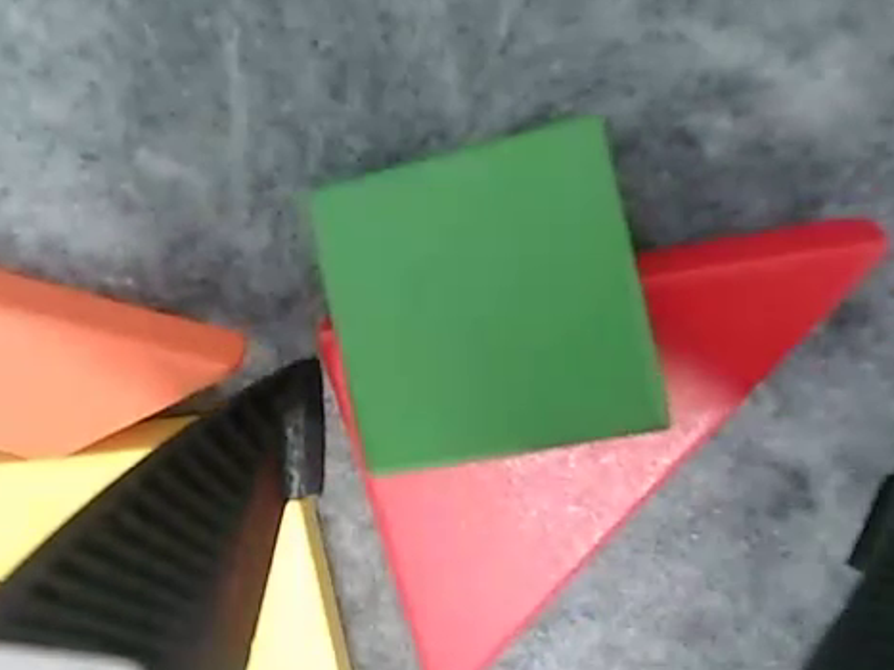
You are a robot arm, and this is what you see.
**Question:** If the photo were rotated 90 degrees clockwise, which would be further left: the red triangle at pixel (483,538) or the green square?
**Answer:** the red triangle

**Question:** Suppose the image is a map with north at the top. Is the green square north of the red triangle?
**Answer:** yes

